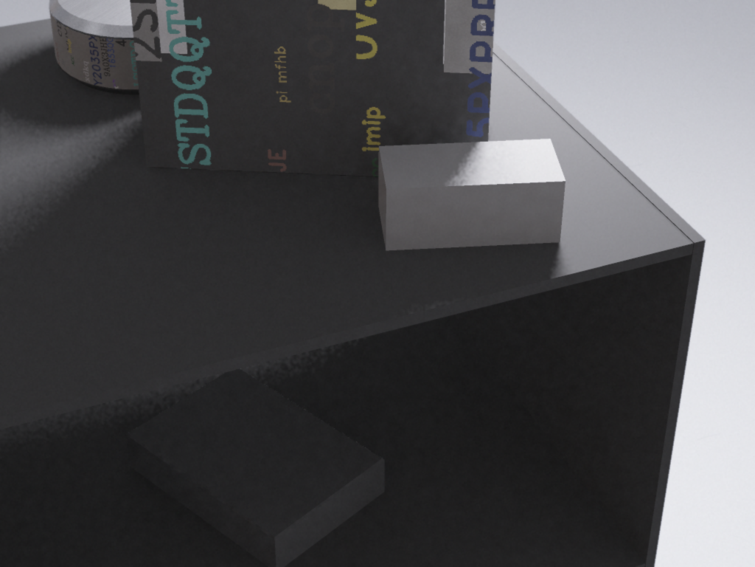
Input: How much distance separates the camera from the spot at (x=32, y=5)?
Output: 2033 mm.
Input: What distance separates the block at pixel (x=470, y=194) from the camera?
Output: 576 mm.
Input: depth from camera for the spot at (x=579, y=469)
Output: 741 mm.
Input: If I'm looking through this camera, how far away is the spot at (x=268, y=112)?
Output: 618 mm.
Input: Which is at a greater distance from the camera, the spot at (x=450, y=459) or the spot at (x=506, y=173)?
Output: The spot at (x=450, y=459).
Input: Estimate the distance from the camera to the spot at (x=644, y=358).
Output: 652 mm.
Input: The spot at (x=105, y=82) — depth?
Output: 685 mm.
